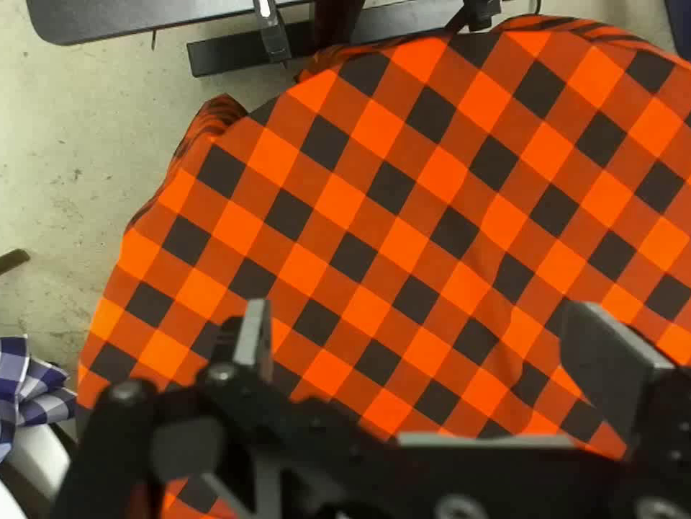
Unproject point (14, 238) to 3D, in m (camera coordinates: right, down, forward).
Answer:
(-0.909, -0.056, 1.402)

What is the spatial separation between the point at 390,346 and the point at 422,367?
1.71 inches

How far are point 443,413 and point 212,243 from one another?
0.318 meters

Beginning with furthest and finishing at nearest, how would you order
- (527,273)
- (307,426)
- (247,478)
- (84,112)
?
1. (84,112)
2. (527,273)
3. (247,478)
4. (307,426)

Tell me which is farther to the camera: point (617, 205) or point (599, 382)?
point (617, 205)

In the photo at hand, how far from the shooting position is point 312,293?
1.841 ft

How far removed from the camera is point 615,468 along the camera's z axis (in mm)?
93

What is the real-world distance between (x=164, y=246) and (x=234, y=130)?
0.140 m

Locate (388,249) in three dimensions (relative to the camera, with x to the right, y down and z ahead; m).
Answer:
(0.044, -0.010, 0.555)

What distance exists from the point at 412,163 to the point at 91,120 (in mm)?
1116

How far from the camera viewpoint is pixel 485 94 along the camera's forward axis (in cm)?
52.6

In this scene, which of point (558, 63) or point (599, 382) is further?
point (558, 63)

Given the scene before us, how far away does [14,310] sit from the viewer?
4.748 ft

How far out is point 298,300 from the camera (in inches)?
22.12

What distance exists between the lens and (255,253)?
0.549 m

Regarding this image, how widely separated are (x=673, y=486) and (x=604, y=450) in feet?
2.048

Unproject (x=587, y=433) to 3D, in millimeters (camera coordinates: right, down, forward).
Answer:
(274, 197, 616)

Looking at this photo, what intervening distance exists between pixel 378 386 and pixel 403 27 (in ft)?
2.903

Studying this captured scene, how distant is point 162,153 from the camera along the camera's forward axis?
1.375m

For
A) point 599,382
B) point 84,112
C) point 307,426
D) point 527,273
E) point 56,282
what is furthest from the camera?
point 56,282

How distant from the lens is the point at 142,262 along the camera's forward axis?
546 millimetres

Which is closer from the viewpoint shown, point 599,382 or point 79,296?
point 599,382

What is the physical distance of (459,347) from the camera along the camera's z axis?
58.4 centimetres
